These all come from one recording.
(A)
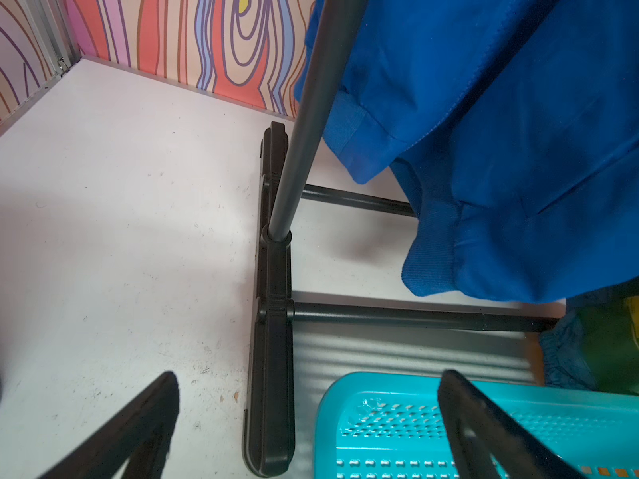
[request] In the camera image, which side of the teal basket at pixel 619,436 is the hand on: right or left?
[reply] Left
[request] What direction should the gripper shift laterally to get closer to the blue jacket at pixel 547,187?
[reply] Right
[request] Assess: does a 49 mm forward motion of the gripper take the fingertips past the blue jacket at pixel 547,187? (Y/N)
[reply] N
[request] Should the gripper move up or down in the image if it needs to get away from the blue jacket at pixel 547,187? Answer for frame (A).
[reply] Down
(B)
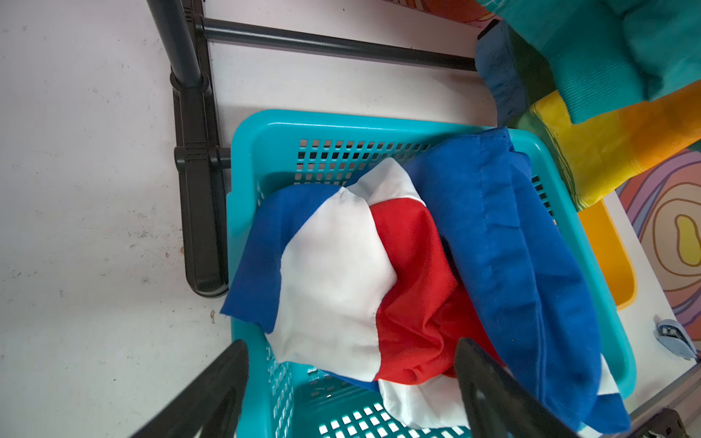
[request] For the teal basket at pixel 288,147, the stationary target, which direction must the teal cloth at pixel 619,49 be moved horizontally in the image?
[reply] Left
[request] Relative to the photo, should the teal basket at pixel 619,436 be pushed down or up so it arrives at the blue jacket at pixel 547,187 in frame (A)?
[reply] Up
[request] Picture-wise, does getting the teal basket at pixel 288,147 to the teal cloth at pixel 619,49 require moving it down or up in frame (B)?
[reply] Up
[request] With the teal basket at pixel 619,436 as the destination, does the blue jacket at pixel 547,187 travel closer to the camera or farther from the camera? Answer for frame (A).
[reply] Farther
